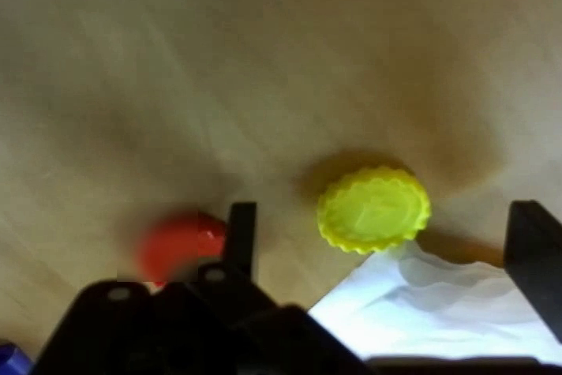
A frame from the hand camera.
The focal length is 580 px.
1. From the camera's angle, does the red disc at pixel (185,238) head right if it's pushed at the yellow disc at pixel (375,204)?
Yes
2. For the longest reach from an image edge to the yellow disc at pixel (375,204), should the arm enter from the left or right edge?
Left
